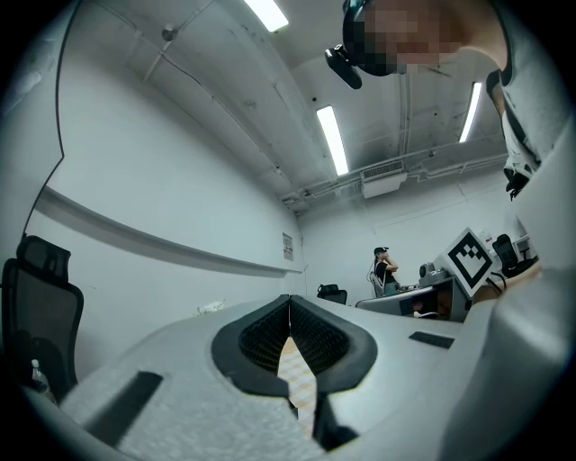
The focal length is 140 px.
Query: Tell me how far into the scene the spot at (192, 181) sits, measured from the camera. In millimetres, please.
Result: 1227 millimetres
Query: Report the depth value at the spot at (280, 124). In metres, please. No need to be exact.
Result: 1.79 metres
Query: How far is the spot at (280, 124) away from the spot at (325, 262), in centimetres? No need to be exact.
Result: 280 centimetres
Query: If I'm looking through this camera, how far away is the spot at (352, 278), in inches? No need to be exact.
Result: 101 inches
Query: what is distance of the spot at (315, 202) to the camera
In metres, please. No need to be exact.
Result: 3.49 metres
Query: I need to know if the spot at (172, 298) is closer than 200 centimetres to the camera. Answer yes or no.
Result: yes
